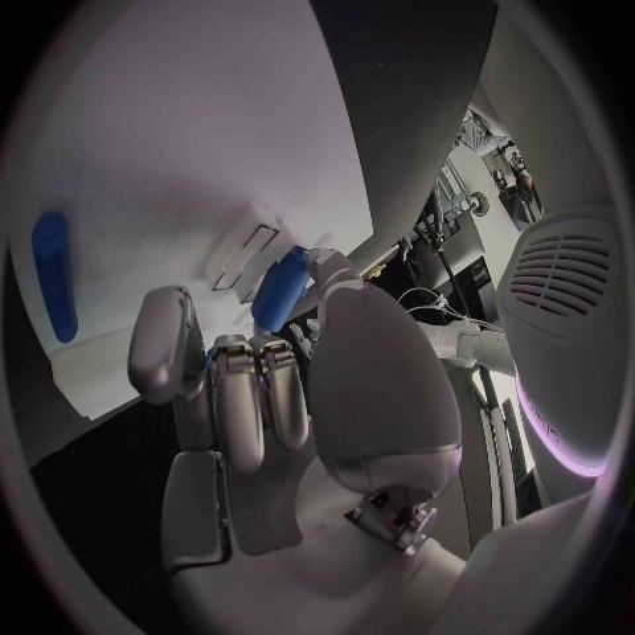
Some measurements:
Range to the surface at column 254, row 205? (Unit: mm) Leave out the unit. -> 90
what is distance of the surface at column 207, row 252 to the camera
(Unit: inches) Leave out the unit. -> 3.8
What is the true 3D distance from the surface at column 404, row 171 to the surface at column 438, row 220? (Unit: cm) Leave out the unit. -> 69.2
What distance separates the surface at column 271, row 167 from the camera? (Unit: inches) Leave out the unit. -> 3.0
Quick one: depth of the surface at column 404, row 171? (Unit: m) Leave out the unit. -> 0.162
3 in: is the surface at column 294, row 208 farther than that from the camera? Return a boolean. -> True
